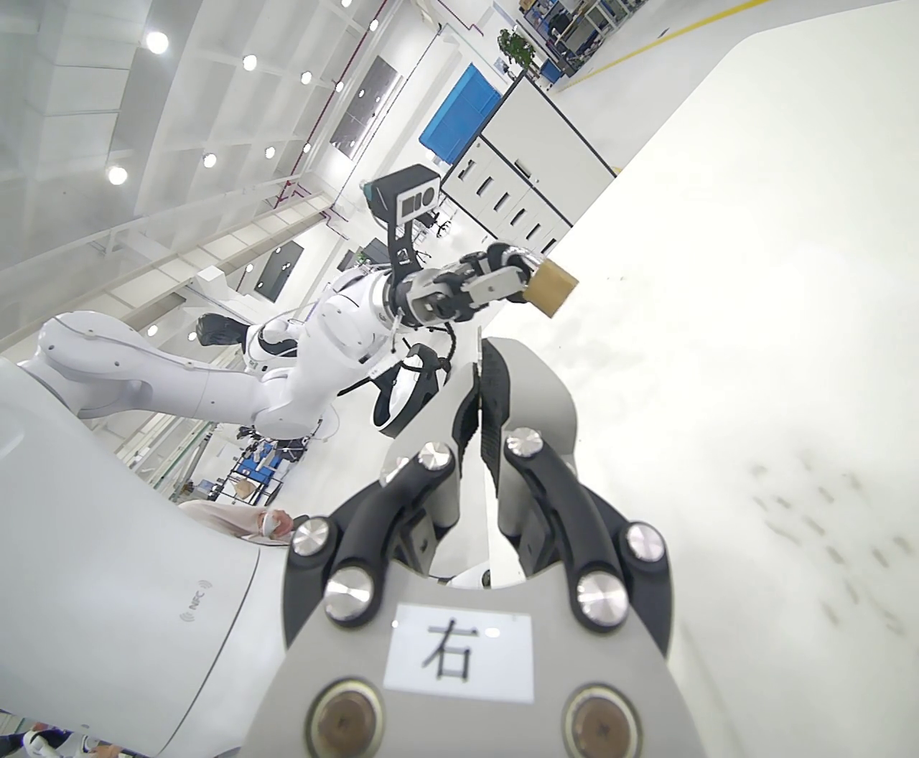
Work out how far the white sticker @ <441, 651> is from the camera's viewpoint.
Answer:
It's roughly 0.051 meters from the lens.
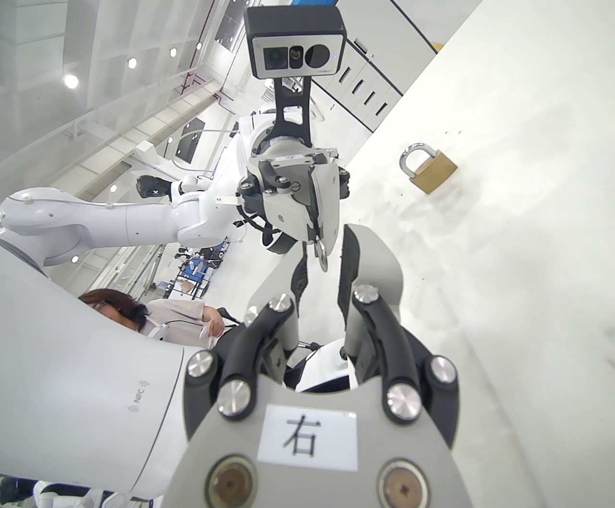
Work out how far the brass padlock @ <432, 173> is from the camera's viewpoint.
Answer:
It's roughly 0.262 meters from the lens.
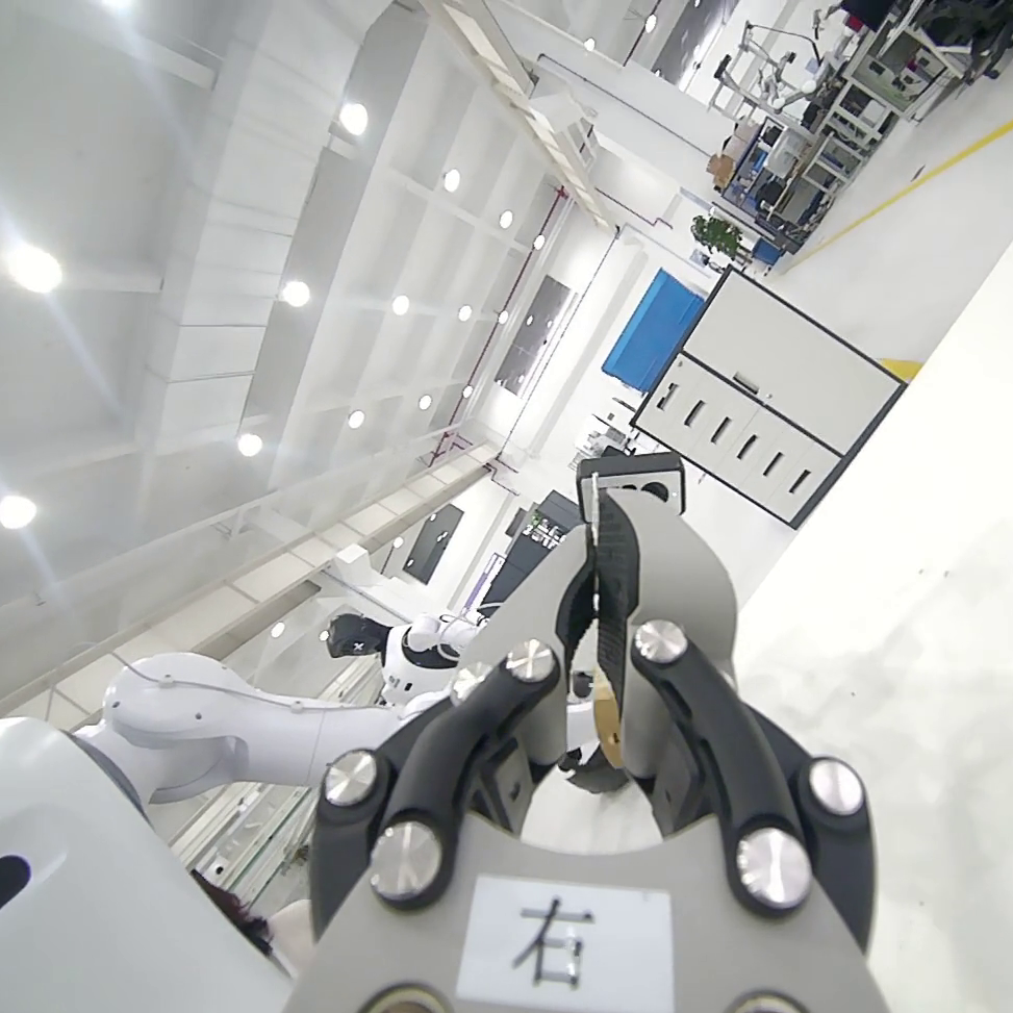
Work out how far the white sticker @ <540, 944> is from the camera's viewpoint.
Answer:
It's roughly 0.051 meters from the lens.
